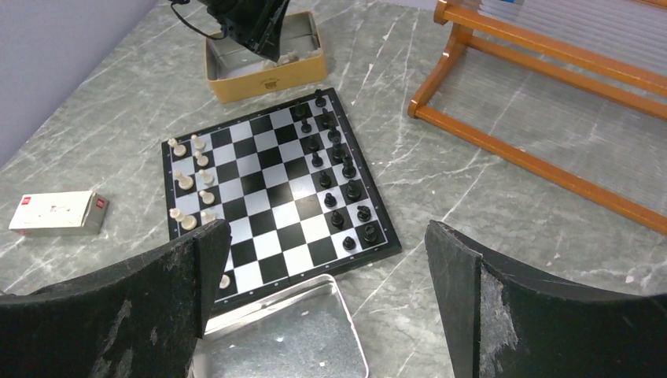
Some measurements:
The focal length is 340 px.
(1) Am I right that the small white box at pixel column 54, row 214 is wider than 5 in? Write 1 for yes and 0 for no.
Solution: 0
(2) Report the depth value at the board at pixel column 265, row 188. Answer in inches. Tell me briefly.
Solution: Maybe 18.6 in.
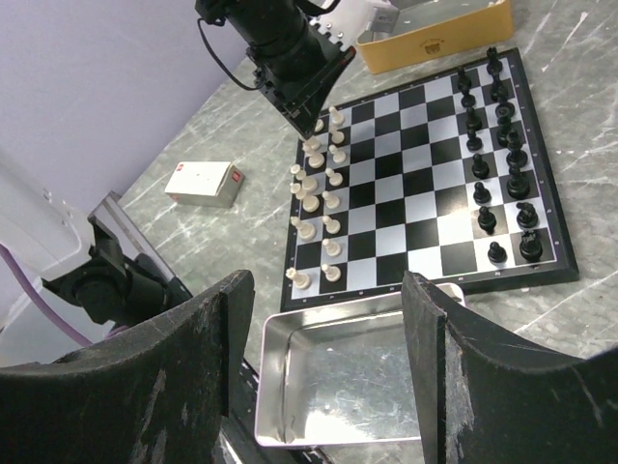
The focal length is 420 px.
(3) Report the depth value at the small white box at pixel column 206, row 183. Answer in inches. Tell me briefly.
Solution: Maybe 22.6 in.
